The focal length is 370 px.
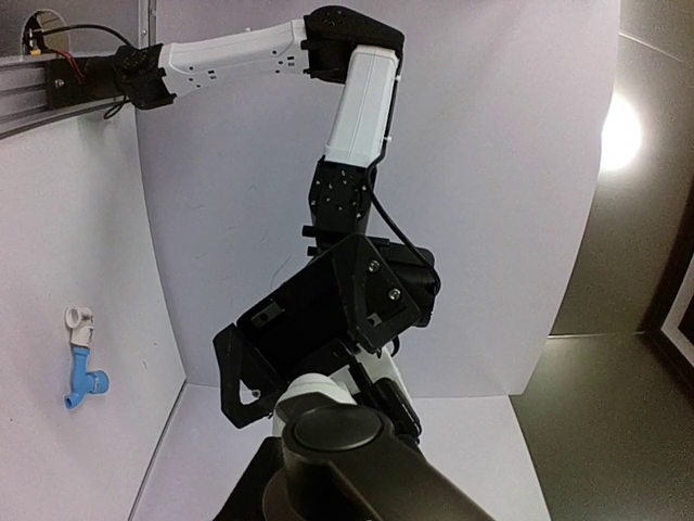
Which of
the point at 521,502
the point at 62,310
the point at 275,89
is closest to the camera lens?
the point at 62,310

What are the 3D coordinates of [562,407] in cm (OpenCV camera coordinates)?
(71.2, 46.5, 98.6)

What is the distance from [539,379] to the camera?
110.7 cm

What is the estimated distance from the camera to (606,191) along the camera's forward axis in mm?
1079

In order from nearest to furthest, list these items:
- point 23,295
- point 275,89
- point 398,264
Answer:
point 398,264 < point 23,295 < point 275,89

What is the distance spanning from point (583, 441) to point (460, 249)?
0.737m

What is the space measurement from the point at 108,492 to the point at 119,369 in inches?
9.49

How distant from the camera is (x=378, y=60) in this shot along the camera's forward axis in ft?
1.267

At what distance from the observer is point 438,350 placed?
0.899m

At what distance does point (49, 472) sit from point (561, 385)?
54.14 inches

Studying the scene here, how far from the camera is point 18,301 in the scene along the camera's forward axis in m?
0.351

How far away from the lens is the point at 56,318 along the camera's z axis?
0.430 metres

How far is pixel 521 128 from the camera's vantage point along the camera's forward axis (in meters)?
0.641

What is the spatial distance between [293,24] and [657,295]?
179.1cm

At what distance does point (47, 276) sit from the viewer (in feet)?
1.340

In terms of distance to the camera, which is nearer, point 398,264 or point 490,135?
point 398,264

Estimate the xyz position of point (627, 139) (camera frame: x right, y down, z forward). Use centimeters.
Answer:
(100.4, -42.5, 98.6)

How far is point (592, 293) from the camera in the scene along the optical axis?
1.264 metres

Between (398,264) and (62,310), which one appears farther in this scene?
(62,310)

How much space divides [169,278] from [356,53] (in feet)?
2.145

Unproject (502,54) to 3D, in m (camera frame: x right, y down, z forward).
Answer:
(0.304, -0.384, 0.577)

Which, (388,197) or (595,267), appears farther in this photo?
(595,267)

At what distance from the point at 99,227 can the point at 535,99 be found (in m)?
0.827
